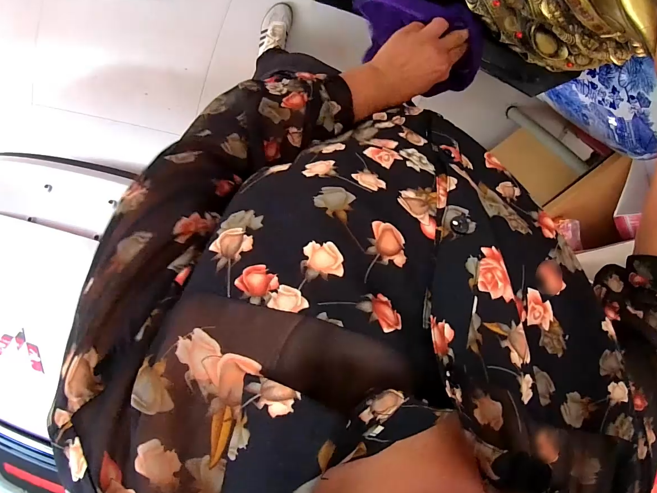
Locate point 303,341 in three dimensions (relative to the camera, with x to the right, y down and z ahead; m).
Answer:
(-0.011, 0.042, 0.149)

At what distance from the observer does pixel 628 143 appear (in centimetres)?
46.6

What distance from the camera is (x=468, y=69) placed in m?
0.374

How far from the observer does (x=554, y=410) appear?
0.154 m

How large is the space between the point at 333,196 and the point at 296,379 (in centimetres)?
9.6

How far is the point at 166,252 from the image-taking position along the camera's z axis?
0.177 m

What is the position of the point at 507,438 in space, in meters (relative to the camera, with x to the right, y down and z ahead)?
(0.086, 0.098, 0.136)

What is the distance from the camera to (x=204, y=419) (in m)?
0.124

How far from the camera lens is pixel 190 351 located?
0.135 metres

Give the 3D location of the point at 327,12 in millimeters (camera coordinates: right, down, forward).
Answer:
(-23, -855, 1066)

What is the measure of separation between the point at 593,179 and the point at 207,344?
1040mm

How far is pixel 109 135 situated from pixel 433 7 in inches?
56.96

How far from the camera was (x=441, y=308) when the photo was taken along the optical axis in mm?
174

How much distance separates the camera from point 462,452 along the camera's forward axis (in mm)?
139

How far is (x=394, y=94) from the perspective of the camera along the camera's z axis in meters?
0.368

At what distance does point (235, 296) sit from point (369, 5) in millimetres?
480
